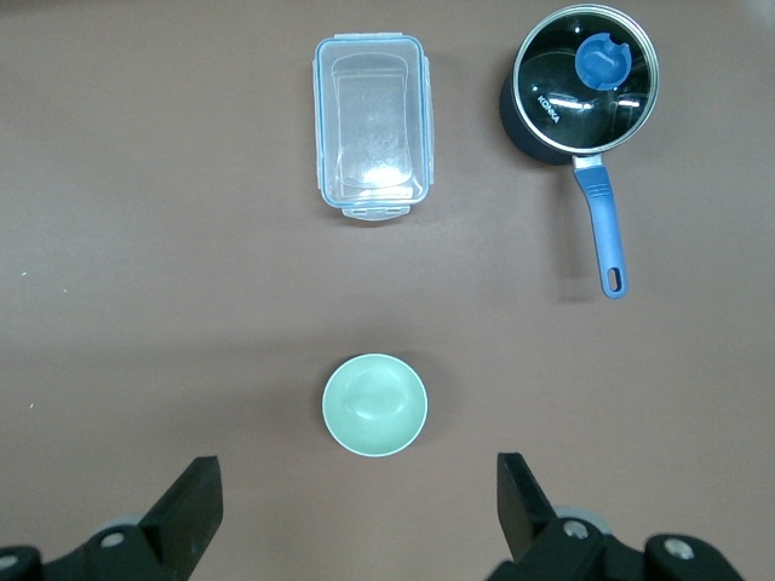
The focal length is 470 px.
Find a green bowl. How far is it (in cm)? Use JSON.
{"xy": [375, 400], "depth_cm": 63.5}
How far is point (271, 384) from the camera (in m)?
0.641
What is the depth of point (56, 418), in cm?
64.1
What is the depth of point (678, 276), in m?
0.634
